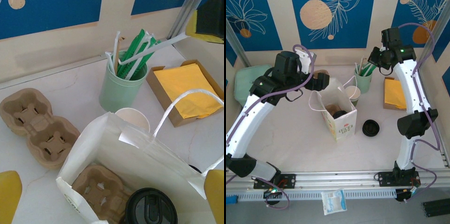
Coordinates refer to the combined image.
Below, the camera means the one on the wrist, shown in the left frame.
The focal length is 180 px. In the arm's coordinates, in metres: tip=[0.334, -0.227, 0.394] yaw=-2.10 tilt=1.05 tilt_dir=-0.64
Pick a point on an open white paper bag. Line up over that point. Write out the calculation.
Open white paper bag: at (146, 156)
Where the gripper would land: (91, 207)
Gap right in the picture ≈ 0.089 m
Gap up in the picture ≈ 0.078 m
Picture right, in the arm's axes = (cos(yaw), sin(yaw)) = (cos(-2.10), sin(-2.10)) = (-0.505, -0.863)
Picture up, in the arm's axes = (-sin(yaw), cos(yaw)) = (0.863, -0.505)
Move = gap right × picture right + gap up × picture up = 0.089 × (-0.505, -0.863) + 0.078 × (0.863, -0.505) = (0.022, -0.116) m
New position = tip + move = (0.334, -0.227) + (0.022, -0.116) = (0.356, -0.343) m
Length of the move = √(0.022² + (-0.116)²) = 0.118 m
Lined up before moving (within 0.02 m)? 0.118 ≥ 0.02, so no
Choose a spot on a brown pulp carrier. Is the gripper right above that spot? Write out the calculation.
Brown pulp carrier: at (100, 186)
Where the gripper would land: (91, 207)
Gap right in the picture ≈ 0.041 m
Gap up in the picture ≈ 0.071 m
Picture right, in the arm's axes = (cos(yaw), sin(yaw)) = (cos(-2.10), sin(-2.10)) = (-0.505, -0.863)
Picture up, in the arm's axes = (-sin(yaw), cos(yaw)) = (0.863, -0.505)
Move = gap right × picture right + gap up × picture up = 0.041 × (-0.505, -0.863) + 0.071 × (0.863, -0.505) = (0.041, -0.071) m
New position = tip + move = (0.334, -0.227) + (0.041, -0.071) = (0.375, -0.298) m
Length of the move = √(0.041² + (-0.071)²) = 0.082 m
Lined up (within 0.02 m)? 0.082 ≥ 0.02, so no
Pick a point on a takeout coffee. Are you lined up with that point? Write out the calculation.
Takeout coffee: at (151, 209)
Where the gripper would land: (91, 207)
Gap right in the picture ≈ 0.111 m
Gap up in the picture ≈ 0.010 m
Picture right, in the arm's axes = (cos(yaw), sin(yaw)) = (cos(-2.10), sin(-2.10)) = (-0.505, -0.863)
Picture up, in the arm's axes = (-sin(yaw), cos(yaw)) = (0.863, -0.505)
Move = gap right × picture right + gap up × picture up = 0.111 × (-0.505, -0.863) + 0.010 × (0.863, -0.505) = (-0.047, -0.101) m
New position = tip + move = (0.334, -0.227) + (-0.047, -0.101) = (0.287, -0.328) m
Length of the move = √((-0.047)² + (-0.101)²) = 0.111 m
Lined up (within 0.02 m)? 0.111 ≥ 0.02, so no
